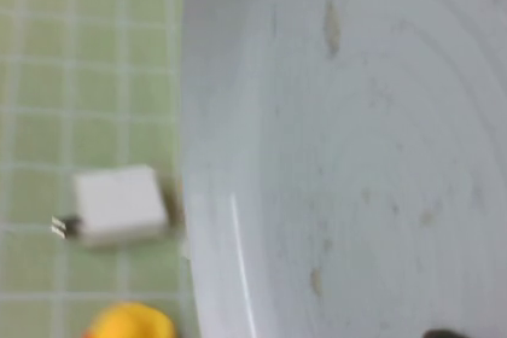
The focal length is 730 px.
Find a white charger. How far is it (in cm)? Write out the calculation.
Position in the image: (120, 202)
Edge pixels: (102, 169), (113, 243)
Span in pixels = √((113 - 102)² + (243 - 169)²) = 75 px
Real span ≈ 4.8 cm
Depth = focal length · real span / span in pixels = 730 · 4.8 / 75 = 46.7 cm
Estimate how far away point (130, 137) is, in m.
0.52
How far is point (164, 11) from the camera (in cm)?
58.3
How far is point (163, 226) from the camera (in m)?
0.47
